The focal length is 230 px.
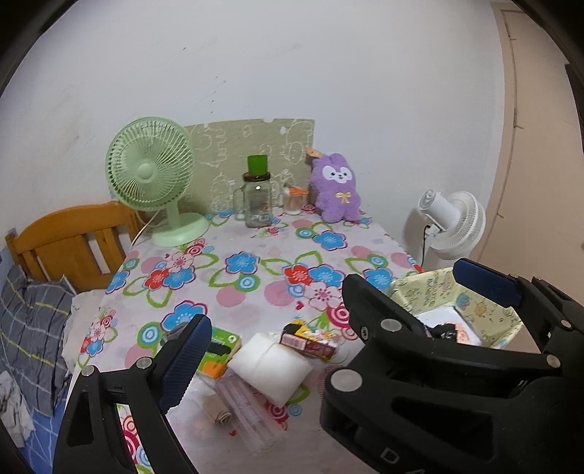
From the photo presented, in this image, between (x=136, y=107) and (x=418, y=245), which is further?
(x=418, y=245)

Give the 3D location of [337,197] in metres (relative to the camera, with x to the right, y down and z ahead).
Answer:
(0.118, -0.158, 0.598)

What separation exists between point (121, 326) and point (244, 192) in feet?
1.355

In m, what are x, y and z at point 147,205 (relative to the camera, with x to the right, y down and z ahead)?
(-0.328, -0.110, 0.415)

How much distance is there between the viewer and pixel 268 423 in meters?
0.205

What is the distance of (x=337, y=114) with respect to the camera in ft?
1.932

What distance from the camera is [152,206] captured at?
42.4 cm

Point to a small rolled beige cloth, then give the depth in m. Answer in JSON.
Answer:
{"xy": [218, 412], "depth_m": 0.202}

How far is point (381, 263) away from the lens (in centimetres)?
46.7

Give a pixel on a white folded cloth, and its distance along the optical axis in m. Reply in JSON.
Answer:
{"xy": [270, 364], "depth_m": 0.250}

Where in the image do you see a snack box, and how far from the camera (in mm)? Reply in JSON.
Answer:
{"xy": [308, 341], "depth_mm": 263}

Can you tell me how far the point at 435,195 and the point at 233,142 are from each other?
0.679 metres

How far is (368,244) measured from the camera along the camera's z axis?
53.3 centimetres

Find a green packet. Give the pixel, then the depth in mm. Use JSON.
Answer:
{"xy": [218, 350], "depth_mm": 262}

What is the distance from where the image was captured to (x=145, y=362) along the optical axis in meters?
0.068

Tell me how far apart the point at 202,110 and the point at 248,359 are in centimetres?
62.4

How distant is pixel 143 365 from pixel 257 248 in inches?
17.67

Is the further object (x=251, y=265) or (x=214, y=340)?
(x=251, y=265)

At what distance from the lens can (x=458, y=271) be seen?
0.130 metres

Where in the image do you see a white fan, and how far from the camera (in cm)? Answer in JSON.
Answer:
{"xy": [453, 222], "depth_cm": 67.4}

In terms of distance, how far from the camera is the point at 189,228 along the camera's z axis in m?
0.547

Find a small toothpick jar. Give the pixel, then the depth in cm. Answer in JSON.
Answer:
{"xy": [294, 202], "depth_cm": 64.1}

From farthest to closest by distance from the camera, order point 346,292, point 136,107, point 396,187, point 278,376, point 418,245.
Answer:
point 418,245 → point 396,187 → point 136,107 → point 278,376 → point 346,292
